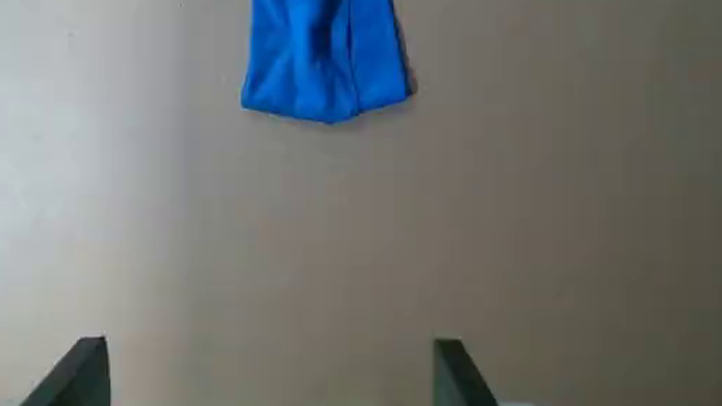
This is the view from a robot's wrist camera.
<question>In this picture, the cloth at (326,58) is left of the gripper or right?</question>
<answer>Right, no doubt.</answer>
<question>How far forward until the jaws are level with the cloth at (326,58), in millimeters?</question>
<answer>Something like 392 mm.</answer>
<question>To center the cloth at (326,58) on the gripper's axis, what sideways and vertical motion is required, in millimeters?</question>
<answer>It's 28 mm to the right and 101 mm up.</answer>
